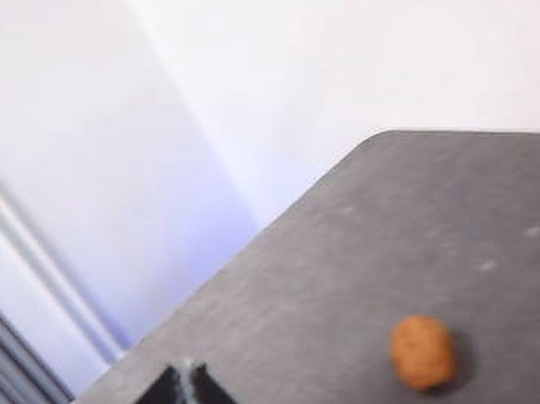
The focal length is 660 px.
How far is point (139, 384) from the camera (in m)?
0.922
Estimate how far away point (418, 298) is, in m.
0.773
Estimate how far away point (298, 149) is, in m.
1.375
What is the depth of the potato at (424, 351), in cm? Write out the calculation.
Real size ~ 7.7 cm
Endpoints: (424, 315), (424, 393)
Size in the image = 393 - 315 = 78 px
Depth = focal length * real size / size in the image = 660 * 7.7 / 78 = 65.2 cm
